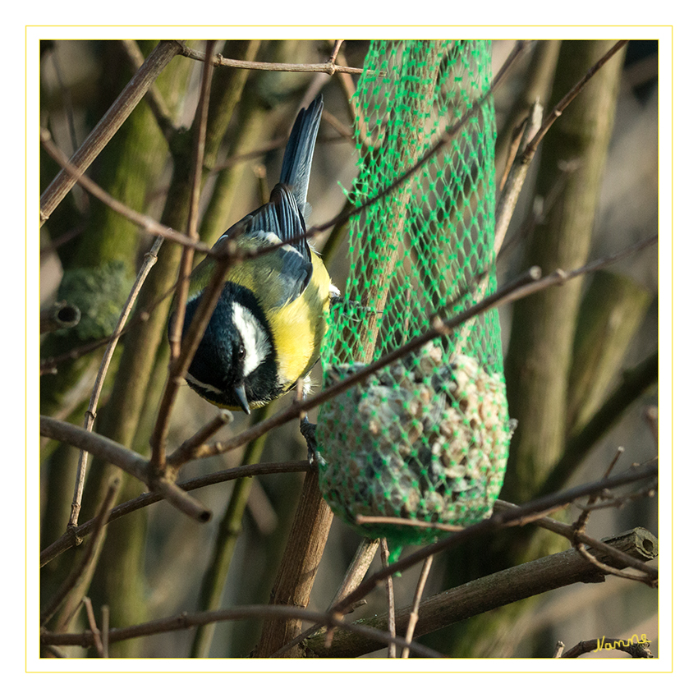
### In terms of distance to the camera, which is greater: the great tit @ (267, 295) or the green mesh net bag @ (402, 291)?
The great tit is the more distant one.

